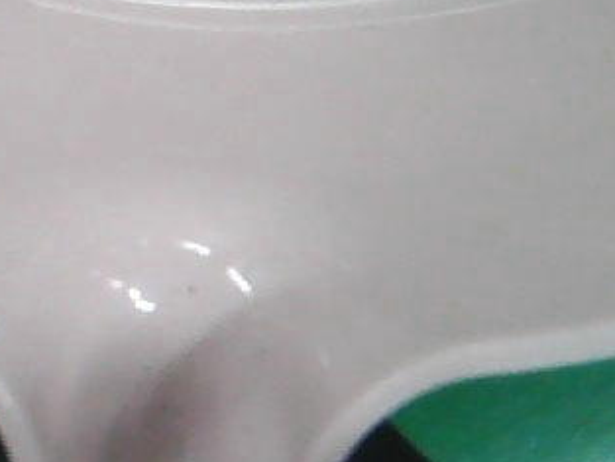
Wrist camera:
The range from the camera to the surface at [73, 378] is 10.7 centimetres.
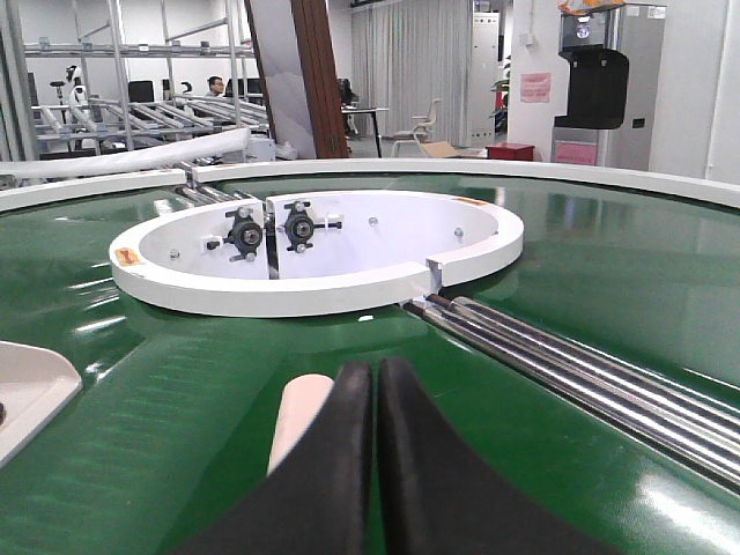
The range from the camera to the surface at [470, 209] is 106.2 centimetres.
